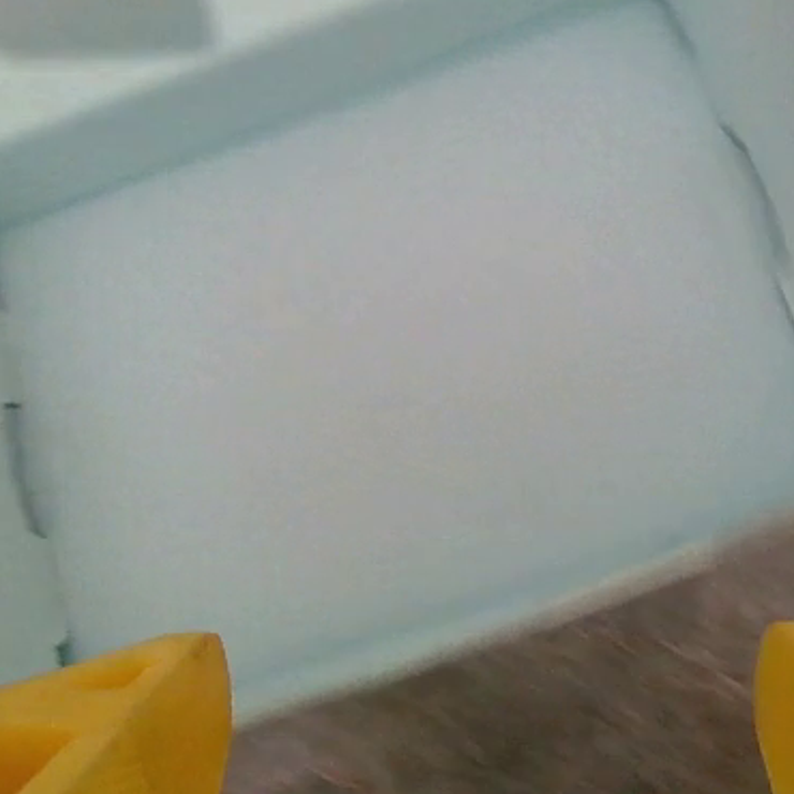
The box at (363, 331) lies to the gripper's left.
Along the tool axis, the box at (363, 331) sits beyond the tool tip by 6.9 centimetres.
